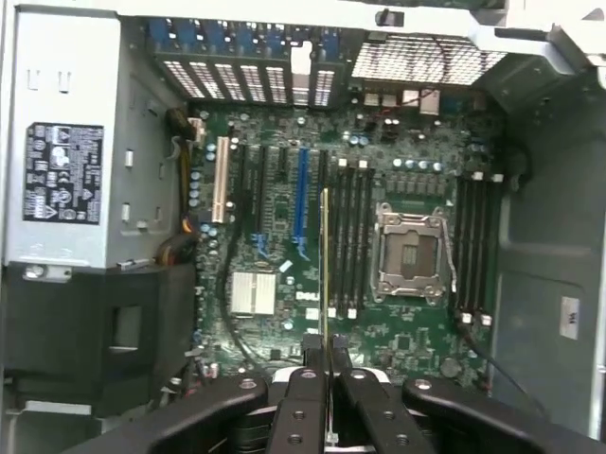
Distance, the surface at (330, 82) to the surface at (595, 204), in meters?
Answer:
0.218 metres
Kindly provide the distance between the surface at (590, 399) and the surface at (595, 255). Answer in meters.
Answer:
0.099 metres
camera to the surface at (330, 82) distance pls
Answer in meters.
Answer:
0.314 metres
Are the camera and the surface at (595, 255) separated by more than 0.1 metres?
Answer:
yes
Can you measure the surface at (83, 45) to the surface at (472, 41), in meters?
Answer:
0.251 metres
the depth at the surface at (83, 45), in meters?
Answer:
0.238 metres
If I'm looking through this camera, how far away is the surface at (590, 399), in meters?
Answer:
0.252 metres
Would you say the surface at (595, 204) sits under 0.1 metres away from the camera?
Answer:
no
